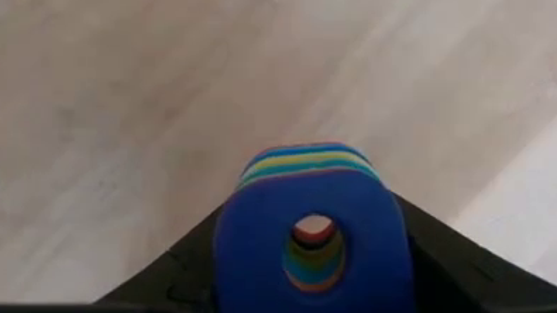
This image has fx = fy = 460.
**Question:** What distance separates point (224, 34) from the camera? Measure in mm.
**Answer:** approximately 111 mm

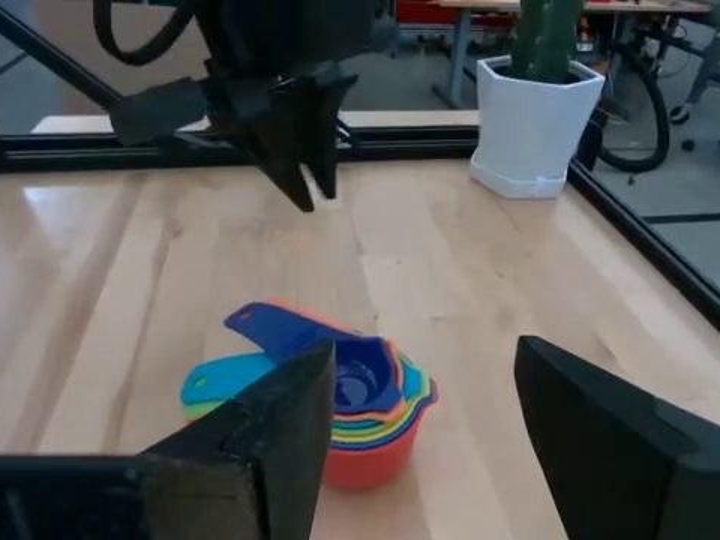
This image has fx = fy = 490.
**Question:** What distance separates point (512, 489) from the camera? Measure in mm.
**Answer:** approximately 296 mm

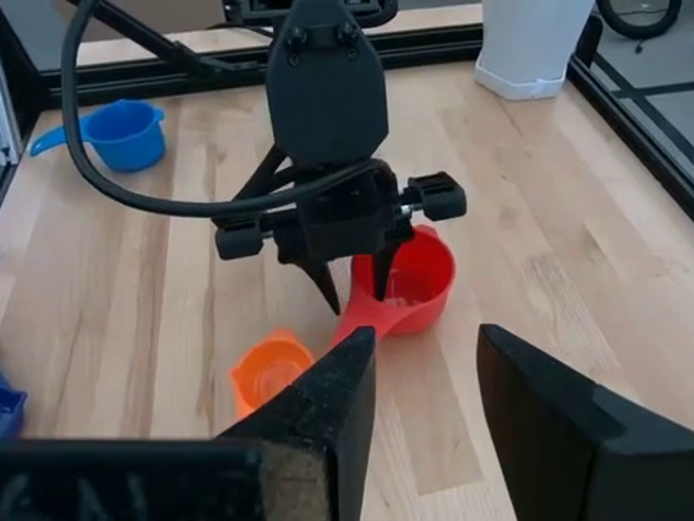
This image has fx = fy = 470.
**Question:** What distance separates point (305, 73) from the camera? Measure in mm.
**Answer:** approximately 224 mm

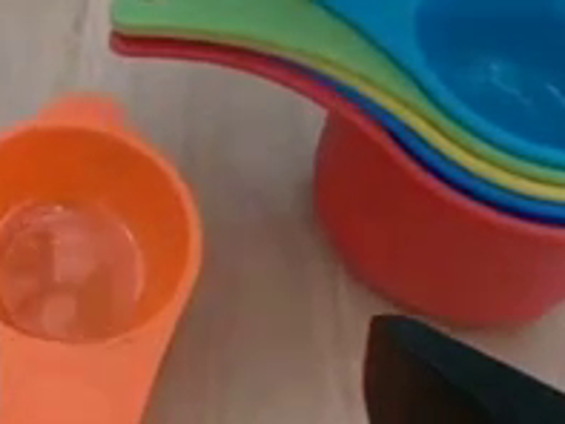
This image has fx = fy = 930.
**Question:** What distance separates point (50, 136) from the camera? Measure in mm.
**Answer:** approximately 217 mm

